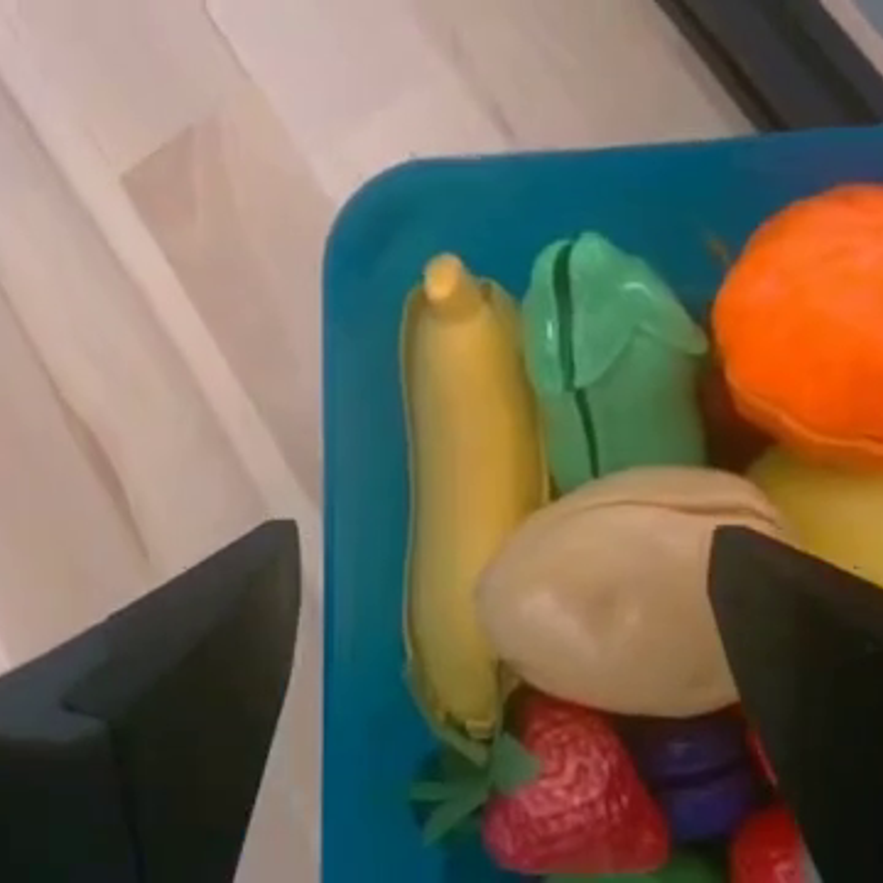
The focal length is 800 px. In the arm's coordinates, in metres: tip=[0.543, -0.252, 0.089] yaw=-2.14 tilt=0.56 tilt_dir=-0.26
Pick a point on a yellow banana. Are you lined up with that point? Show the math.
Yellow banana: pixel (467, 467)
Where the gripper would land: (528, 575)
Error right in the image ≈ -0.012 m
Error up in the image ≈ 0.020 m
Image right, in the arm's axes = (cos(yaw), sin(yaw)) = (cos(-2.14), sin(-2.14)) = (-0.539, -0.842)
Image up, in the arm's axes = (-sin(yaw), cos(yaw)) = (0.842, -0.539)
Move = error right · image right + error up · image up = -0.012 · (-0.539, -0.842) + 0.020 · (0.842, -0.539) = (0.023, -0.001) m
Target = tip + move = (0.543, -0.252) + (0.023, -0.001) = (0.566, -0.253) m
Distance to move = √(0.023² + (-0.001)²) = 0.023 m
Lined up (within 0.02 m)? 0.023 ≥ 0.02, so no
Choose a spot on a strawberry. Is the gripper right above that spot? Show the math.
Strawberry: pixel (577, 786)
Where the gripper would land: (528, 575)
Error right in the image ≈ 0.008 m
Error up in the image ≈ -0.034 m
Image right, in the arm's axes = (cos(yaw), sin(yaw)) = (cos(-2.14), sin(-2.14)) = (-0.539, -0.842)
Image up, in the arm's axes = (-sin(yaw), cos(yaw)) = (0.842, -0.539)
Move = error right · image right + error up · image up = 0.008 · (-0.539, -0.842) + (-0.034) · (0.842, -0.539) = (-0.033, 0.012) m
Target = tip + move = (0.543, -0.252) + (-0.033, 0.012) = (0.510, -0.240) m
Distance to move = √((-0.033)² + 0.012²) = 0.035 m
Lined up (within 0.02 m)? 0.035 ≥ 0.02, so no
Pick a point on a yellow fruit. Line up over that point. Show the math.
Yellow fruit: pixel (874, 531)
Where the gripper would land: (528, 575)
Error right in the image ≈ 0.058 m
Error up in the image ≈ 0.008 m
Image right, in the arm's axes = (cos(yaw), sin(yaw)) = (cos(-2.14), sin(-2.14)) = (-0.539, -0.842)
Image up, in the arm's axes = (-sin(yaw), cos(yaw)) = (0.842, -0.539)
Move = error right · image right + error up · image up = 0.058 · (-0.539, -0.842) + 0.008 · (0.842, -0.539) = (-0.025, -0.053) m
Target = tip + move = (0.543, -0.252) + (-0.025, -0.053) = (0.518, -0.305) m
Distance to move = √((-0.025)² + (-0.053)²) = 0.059 m
Lined up before the move (within 0.02 m)? 0.059 ≥ 0.02, so no
